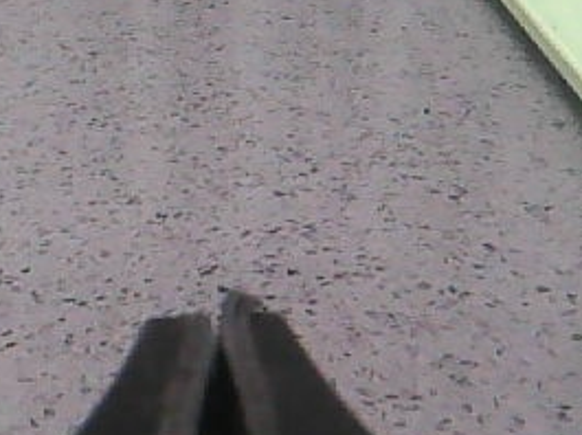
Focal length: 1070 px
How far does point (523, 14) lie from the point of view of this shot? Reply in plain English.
Roughly 358 millimetres from the viewpoint.
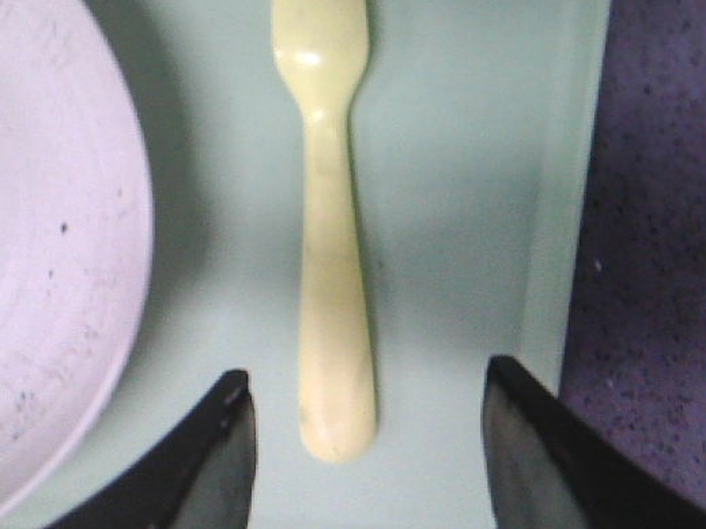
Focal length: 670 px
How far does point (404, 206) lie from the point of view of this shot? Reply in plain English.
Roughly 193 millimetres from the viewpoint.
